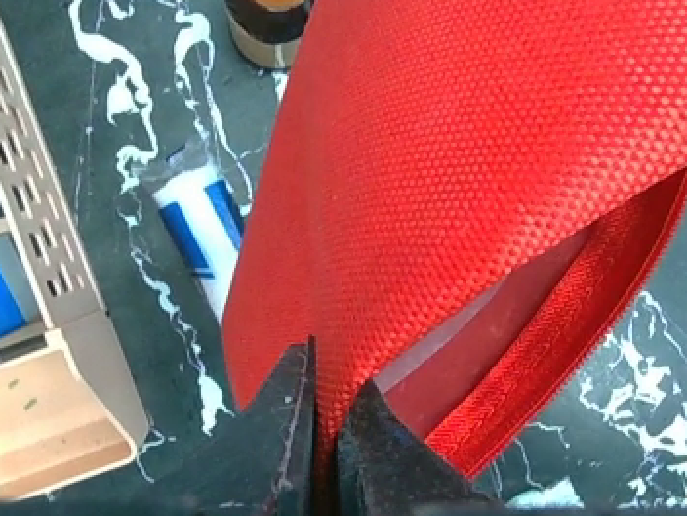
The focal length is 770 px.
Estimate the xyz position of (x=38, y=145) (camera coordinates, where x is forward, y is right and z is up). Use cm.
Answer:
(36.3, -14.6, 5.3)

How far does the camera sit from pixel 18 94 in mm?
359

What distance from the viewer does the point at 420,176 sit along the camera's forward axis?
0.111 metres

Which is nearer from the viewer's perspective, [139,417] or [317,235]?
[317,235]

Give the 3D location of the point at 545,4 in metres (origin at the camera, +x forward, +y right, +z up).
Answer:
(0.105, 0.028, 0.035)

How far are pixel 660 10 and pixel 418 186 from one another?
0.038 meters

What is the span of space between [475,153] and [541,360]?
0.074 meters

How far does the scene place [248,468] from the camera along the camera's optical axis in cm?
8.5

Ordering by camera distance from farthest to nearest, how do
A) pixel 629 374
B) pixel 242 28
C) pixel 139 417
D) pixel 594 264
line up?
1. pixel 629 374
2. pixel 139 417
3. pixel 242 28
4. pixel 594 264

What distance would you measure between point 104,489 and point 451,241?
335mm

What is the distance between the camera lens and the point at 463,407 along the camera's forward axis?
169 mm

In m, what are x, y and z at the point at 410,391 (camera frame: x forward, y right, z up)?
(0.169, 0.015, -0.029)

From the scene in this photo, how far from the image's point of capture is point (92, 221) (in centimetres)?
37.9

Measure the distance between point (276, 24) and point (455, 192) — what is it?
232mm

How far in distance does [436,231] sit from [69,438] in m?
0.326

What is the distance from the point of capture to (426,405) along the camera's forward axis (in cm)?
16.9

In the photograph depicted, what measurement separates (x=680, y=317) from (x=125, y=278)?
0.958 ft

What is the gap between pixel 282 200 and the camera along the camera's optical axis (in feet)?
0.551

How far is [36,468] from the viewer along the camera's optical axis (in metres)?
0.378

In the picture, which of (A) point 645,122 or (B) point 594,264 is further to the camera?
(B) point 594,264

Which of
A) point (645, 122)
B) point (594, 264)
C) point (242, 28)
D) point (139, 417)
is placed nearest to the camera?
point (645, 122)

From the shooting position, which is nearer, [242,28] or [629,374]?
[242,28]

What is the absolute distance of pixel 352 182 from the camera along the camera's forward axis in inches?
4.86
